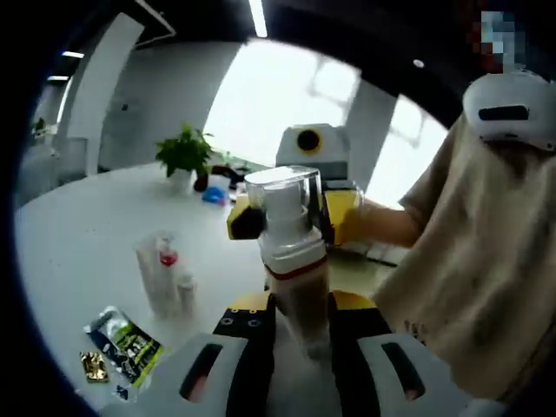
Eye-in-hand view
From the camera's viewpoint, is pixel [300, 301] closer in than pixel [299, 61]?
Yes.
